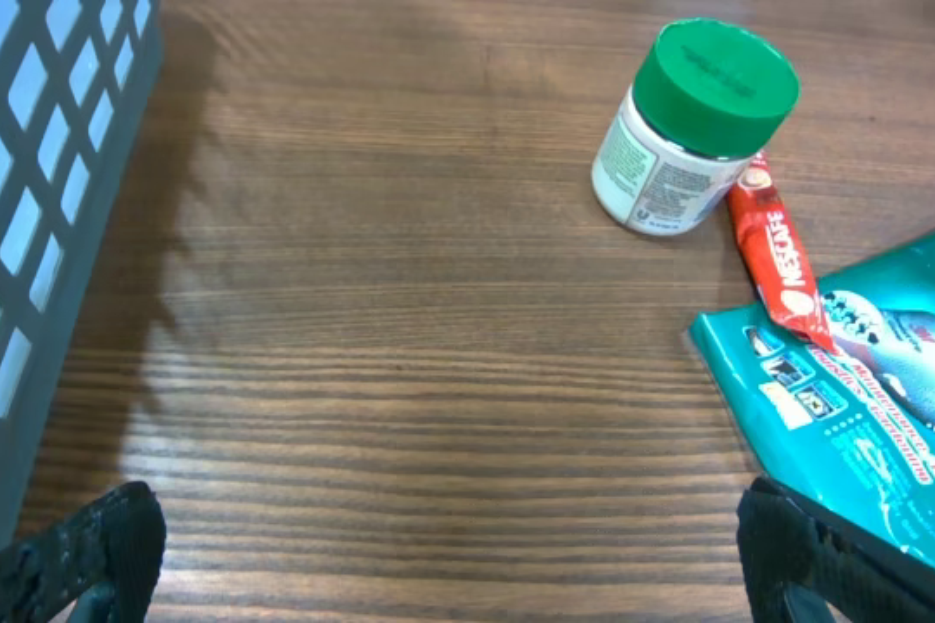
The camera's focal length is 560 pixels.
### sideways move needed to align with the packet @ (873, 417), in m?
right: 0.180 m

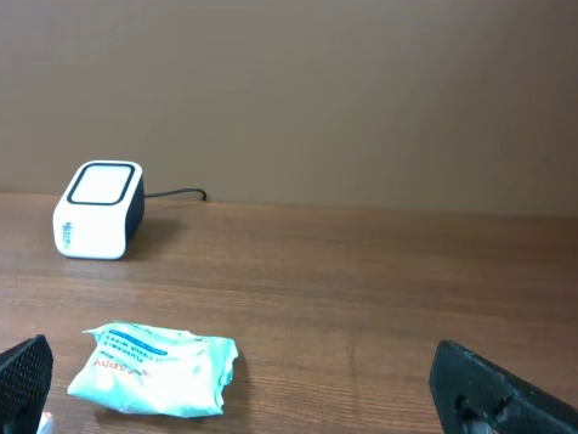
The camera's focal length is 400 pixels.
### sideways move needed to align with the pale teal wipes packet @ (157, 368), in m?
left: 0.063 m

